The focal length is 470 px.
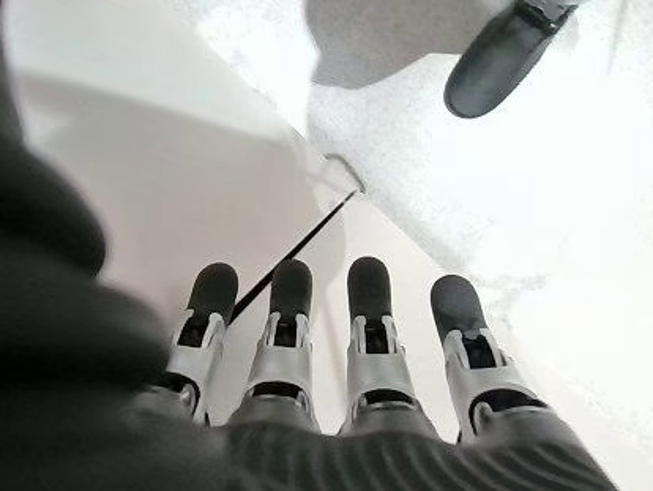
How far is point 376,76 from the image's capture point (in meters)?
0.542

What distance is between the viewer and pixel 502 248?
558 millimetres

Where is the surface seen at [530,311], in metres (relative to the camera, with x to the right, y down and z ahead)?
(0.239, 0.079, 0.568)

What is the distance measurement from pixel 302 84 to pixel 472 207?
241mm

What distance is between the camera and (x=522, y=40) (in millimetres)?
474

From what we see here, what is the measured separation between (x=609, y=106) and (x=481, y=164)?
5.18 inches

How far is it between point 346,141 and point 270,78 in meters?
0.115

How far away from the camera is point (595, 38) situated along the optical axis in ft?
1.666

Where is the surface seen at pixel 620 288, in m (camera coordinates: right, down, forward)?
(0.327, 0.049, 0.549)

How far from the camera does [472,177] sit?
1.798ft

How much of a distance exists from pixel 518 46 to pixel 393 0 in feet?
0.454

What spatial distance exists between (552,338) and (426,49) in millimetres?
360

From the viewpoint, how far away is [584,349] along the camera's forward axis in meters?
0.569

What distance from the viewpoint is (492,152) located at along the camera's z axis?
0.540 metres

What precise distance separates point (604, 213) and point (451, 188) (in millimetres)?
162

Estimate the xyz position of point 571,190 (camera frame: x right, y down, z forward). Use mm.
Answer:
(264, -58, 537)

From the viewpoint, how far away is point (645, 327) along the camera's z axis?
55.4 centimetres

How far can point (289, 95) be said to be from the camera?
56.2 cm
